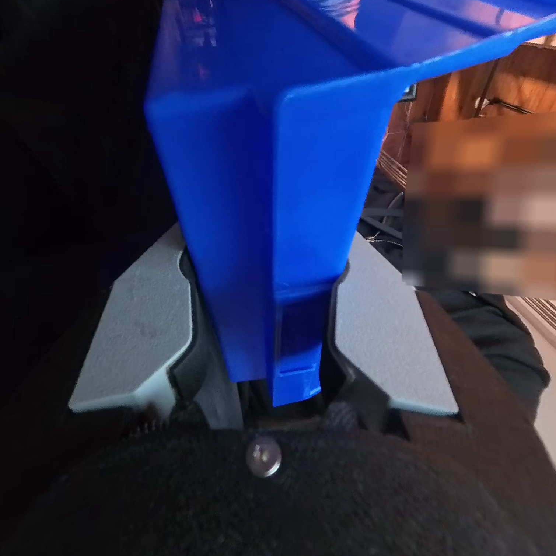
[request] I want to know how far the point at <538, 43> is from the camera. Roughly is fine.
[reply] Approx. 234 centimeters
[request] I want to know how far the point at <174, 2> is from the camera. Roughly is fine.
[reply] Approx. 10 centimeters
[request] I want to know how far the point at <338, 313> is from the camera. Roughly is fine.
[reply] Approx. 8 centimeters
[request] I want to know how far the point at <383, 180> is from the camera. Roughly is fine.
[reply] Approx. 51 centimeters
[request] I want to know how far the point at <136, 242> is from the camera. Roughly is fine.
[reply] Approx. 22 centimeters
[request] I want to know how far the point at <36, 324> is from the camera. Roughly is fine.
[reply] Approx. 17 centimeters
